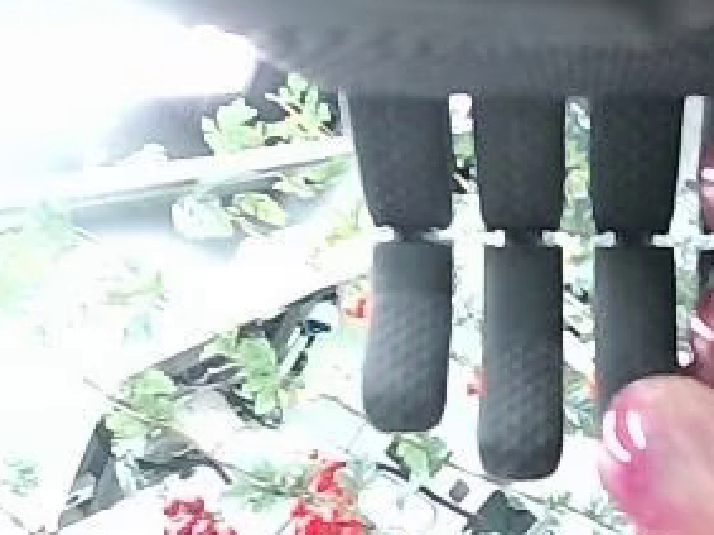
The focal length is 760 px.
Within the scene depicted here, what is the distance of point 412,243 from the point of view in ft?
0.46

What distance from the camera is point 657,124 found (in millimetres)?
118

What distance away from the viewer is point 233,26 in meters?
0.07

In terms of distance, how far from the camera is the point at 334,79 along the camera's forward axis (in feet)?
0.28

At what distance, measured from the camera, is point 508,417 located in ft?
0.44

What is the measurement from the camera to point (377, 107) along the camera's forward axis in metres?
0.13

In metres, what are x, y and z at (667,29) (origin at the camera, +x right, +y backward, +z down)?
(0.026, -0.062, -0.020)

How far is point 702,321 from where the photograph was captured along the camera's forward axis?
83 millimetres

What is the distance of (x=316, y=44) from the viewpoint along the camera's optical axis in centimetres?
7.7

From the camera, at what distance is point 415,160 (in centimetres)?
13.5

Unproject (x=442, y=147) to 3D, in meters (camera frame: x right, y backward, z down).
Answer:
(0.015, -0.135, -0.021)
